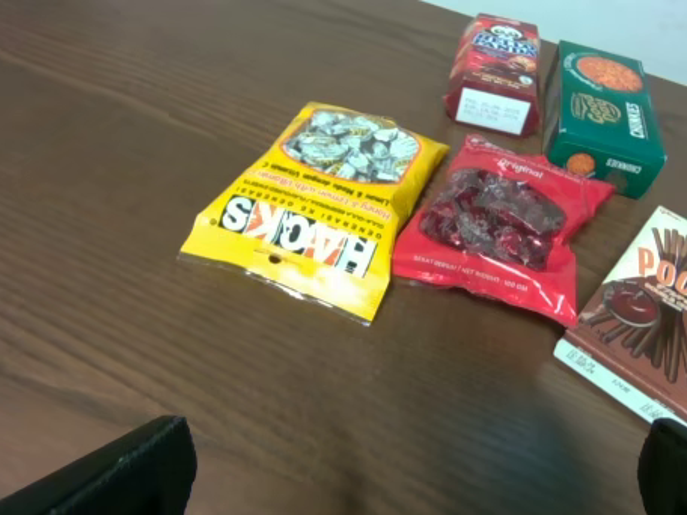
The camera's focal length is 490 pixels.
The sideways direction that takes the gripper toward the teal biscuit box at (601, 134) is right.
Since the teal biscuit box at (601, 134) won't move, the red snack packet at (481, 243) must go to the right in the image to meet it.
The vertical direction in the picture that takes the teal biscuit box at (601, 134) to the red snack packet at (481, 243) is down.
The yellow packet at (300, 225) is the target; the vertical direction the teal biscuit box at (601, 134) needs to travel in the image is down.
